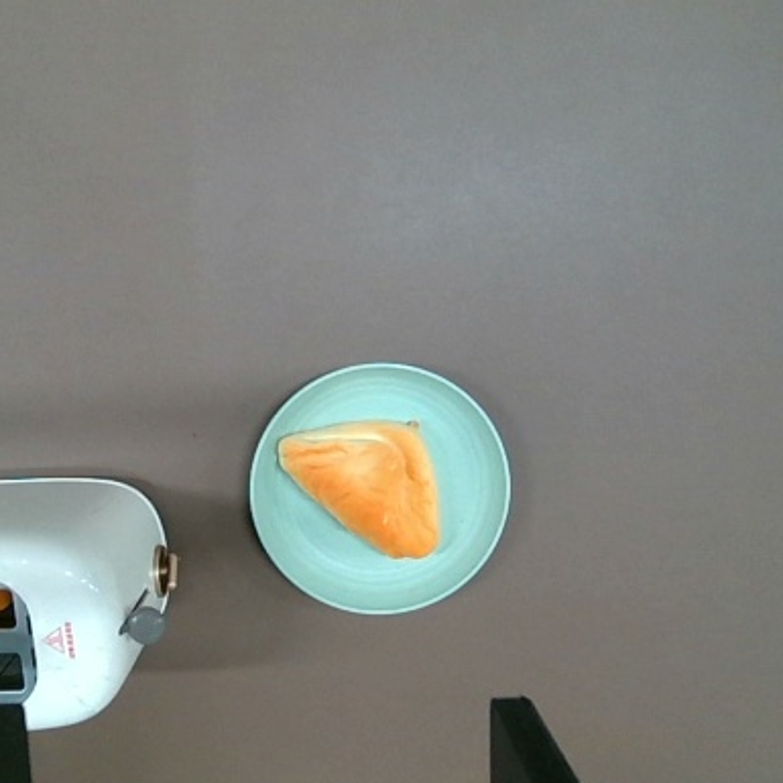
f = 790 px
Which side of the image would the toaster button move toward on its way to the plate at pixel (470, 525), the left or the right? right
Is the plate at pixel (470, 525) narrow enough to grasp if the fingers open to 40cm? yes
